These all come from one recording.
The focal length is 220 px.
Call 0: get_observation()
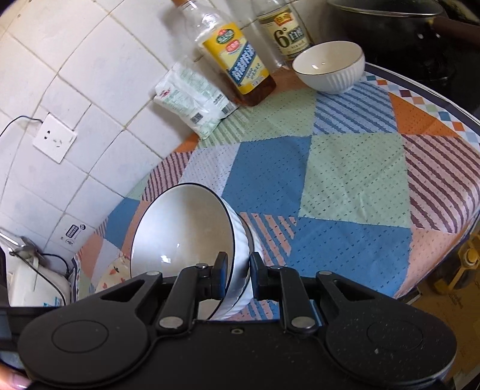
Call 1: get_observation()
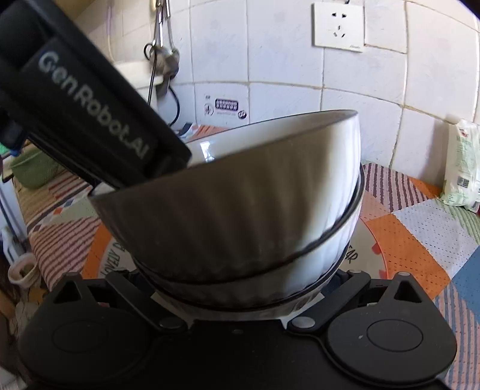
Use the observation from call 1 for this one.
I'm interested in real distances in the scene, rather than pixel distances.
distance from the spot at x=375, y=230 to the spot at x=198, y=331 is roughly 23 centimeters
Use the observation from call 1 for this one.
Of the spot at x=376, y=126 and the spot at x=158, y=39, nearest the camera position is the spot at x=376, y=126.
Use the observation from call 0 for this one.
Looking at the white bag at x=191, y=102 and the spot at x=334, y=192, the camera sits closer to the spot at x=334, y=192.
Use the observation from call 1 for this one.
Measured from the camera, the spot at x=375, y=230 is 22 centimeters away.
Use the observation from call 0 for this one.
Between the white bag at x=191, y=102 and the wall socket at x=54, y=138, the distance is 32 centimeters.
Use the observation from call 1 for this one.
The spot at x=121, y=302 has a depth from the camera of 7 centimeters.
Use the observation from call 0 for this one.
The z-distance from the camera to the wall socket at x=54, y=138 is 34 centimeters.
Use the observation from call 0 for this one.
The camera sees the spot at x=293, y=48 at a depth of 33 centimeters.
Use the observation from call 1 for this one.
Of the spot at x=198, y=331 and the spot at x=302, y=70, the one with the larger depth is the spot at x=302, y=70.
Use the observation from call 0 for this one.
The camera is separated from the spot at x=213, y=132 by 43 centimeters.
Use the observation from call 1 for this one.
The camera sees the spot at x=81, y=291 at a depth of 6 centimeters.
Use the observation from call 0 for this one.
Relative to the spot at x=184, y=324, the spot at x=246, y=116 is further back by 34 centimeters.
